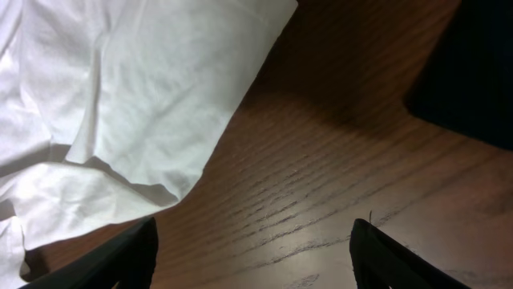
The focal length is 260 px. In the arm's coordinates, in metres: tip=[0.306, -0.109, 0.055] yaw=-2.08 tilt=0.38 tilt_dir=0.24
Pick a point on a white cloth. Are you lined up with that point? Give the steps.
White cloth: at (129, 71)
Going straight down, the gripper lands at: (283, 184)
Gap right in the image ~ -0.104 m
Gap up in the image ~ 0.070 m
Image right, in the arm's axes = (cos(yaw), sin(yaw)) = (cos(-2.08), sin(-2.08)) = (-0.487, -0.873)
Image up, in the arm's axes = (-sin(yaw), cos(yaw)) = (0.873, -0.487)
Move = gap right * image right + gap up * image up = -0.104 * (-0.487, -0.873) + 0.070 * (0.873, -0.487) = (0.112, 0.057) m
New position = tip + move = (0.306, -0.109) + (0.112, 0.057) = (0.418, -0.052) m
Length of the move = sqrt(0.112**2 + 0.057**2) = 0.126 m
Lined up (within 0.02 m)? 0.126 >= 0.02, so no
